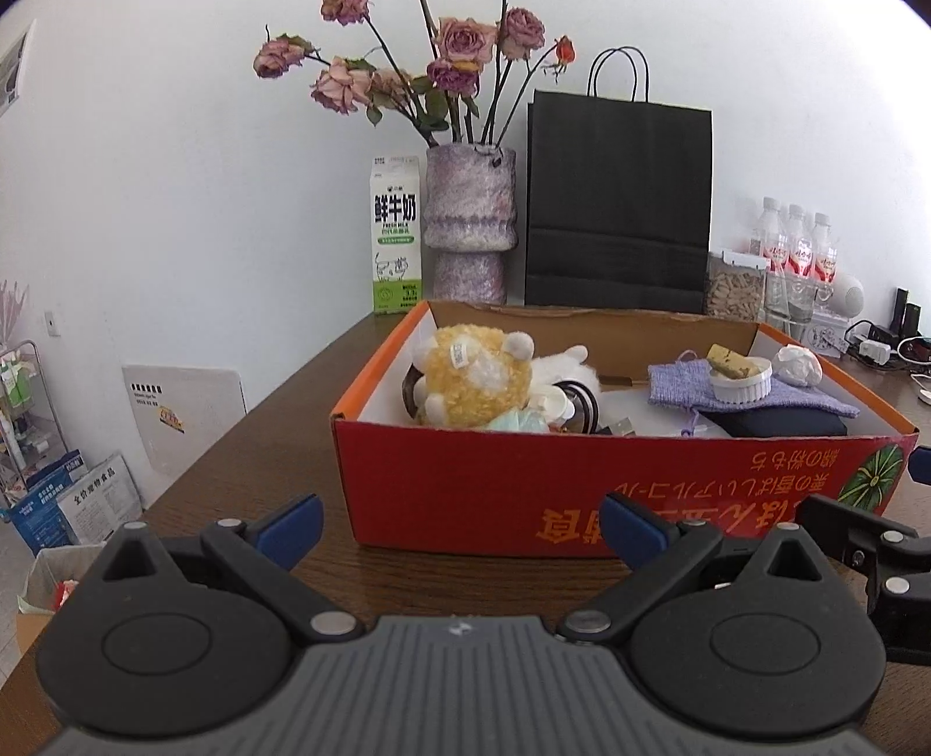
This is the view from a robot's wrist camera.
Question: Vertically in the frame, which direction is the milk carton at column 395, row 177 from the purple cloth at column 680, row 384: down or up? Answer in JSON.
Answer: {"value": "up"}

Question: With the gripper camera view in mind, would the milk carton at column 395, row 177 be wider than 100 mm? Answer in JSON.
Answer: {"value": false}

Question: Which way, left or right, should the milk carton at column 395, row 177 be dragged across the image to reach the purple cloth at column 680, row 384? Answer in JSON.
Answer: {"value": "right"}

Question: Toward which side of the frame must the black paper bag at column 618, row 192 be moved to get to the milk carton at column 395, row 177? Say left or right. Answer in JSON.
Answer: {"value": "left"}

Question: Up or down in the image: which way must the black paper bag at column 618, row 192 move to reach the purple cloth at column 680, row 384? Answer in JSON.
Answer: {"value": "down"}

